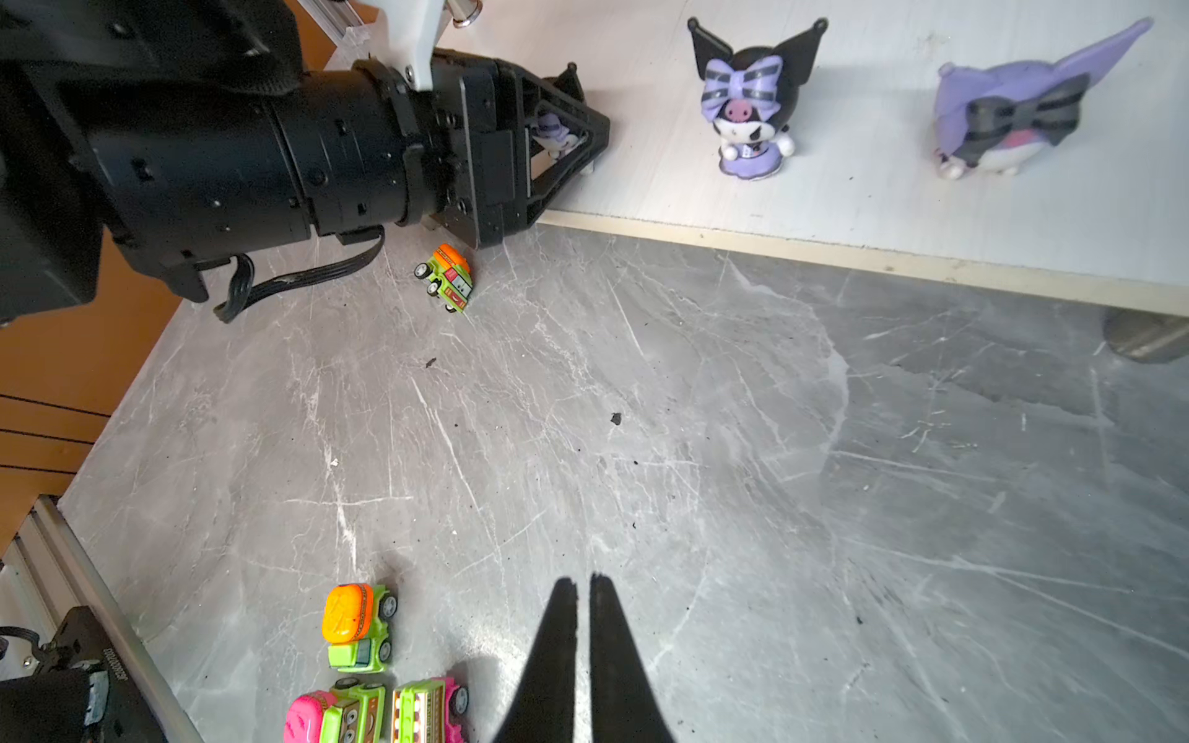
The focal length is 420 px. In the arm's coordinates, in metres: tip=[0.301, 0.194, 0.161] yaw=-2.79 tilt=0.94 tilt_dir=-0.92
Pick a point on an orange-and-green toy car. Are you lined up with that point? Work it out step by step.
Orange-and-green toy car: pixel (448, 269)
Spot straight below the gripper: (682, 571)
Error right in the picture: about -0.160 m
Error up in the picture: about 0.205 m
Picture right, in the arm's axes = (cos(yaw), sin(yaw)) = (cos(-2.79), sin(-2.79)) = (-0.939, -0.344)
Picture up, in the arm's axes = (-sin(yaw), cos(yaw)) = (0.344, -0.939)
Move = error right * picture right + error up * picture up = -0.160 * (-0.939, -0.344) + 0.205 * (0.344, -0.939) = (0.221, -0.137) m
Goal = tip + move = (0.301, 0.194) + (0.221, -0.137) = (0.522, 0.057) m
Length of the move = sqrt(0.221^2 + (-0.137)^2) = 0.260 m
Lined up (within 0.02 m)? 0.260 >= 0.02, so no
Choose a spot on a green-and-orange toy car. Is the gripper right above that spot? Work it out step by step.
Green-and-orange toy car: pixel (361, 607)
Spot straight below the gripper: (682, 571)
Error right in the picture: about -0.192 m
Error up in the picture: about -0.019 m
Picture right, in the arm's axes = (cos(yaw), sin(yaw)) = (cos(-2.79), sin(-2.79)) = (-0.939, -0.344)
Picture up, in the arm's axes = (-sin(yaw), cos(yaw)) = (0.344, -0.939)
Move = error right * picture right + error up * picture up = -0.192 * (-0.939, -0.344) + (-0.019) * (0.344, -0.939) = (0.174, 0.084) m
Goal = tip + move = (0.301, 0.194) + (0.174, 0.084) = (0.475, 0.278) m
Length of the move = sqrt(0.174^2 + 0.084^2) = 0.193 m
Lined up (within 0.02 m)? 0.193 >= 0.02, so no
